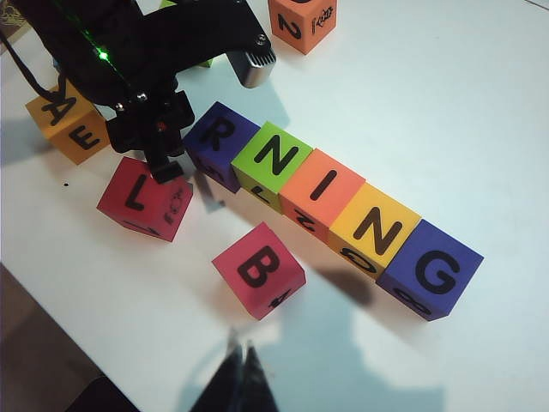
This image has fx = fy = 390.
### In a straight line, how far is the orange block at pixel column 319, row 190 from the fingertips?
22.3 cm

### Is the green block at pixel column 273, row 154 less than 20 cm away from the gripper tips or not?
nope

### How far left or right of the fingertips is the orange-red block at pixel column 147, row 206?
left 10.2 cm

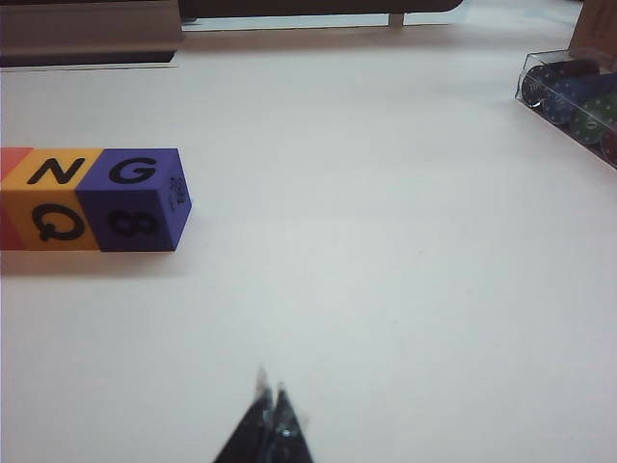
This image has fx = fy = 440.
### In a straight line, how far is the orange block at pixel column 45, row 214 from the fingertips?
25.0 cm

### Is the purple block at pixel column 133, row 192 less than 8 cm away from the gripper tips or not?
nope

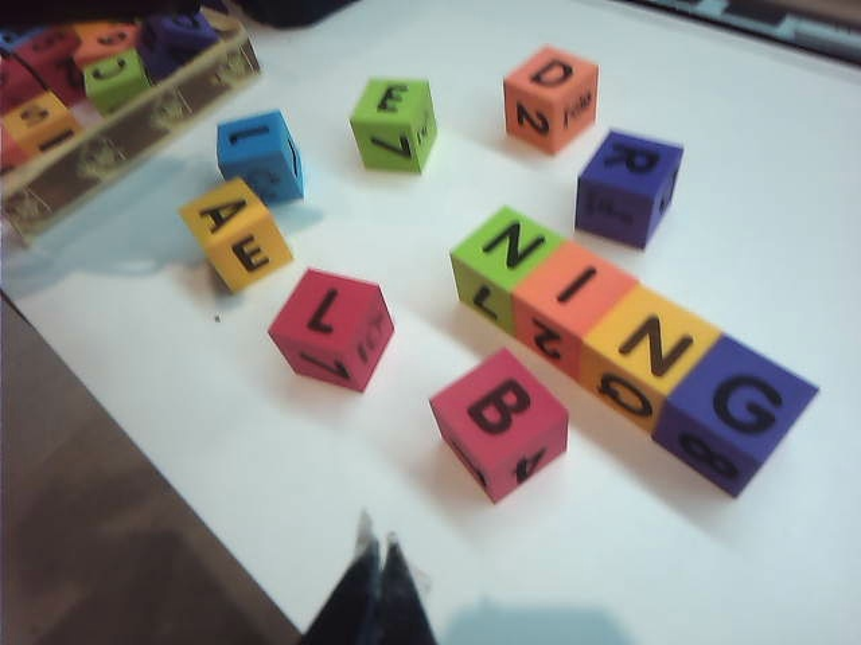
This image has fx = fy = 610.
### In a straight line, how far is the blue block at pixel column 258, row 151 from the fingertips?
41.2 cm

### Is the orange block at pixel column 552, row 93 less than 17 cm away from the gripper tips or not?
nope

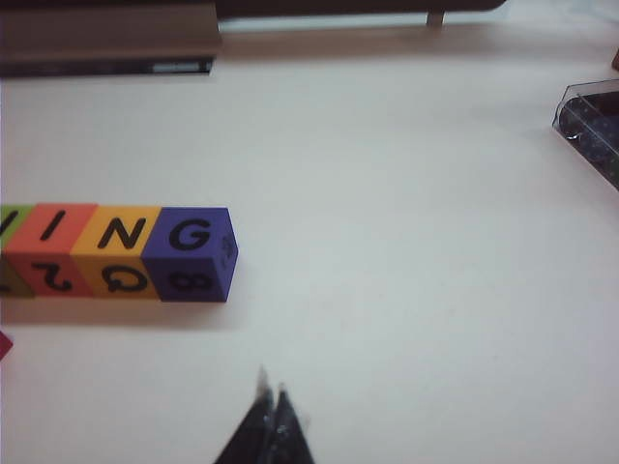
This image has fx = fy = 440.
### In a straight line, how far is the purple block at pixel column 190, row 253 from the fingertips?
21.9 cm

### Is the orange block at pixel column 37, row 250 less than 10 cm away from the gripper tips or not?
nope

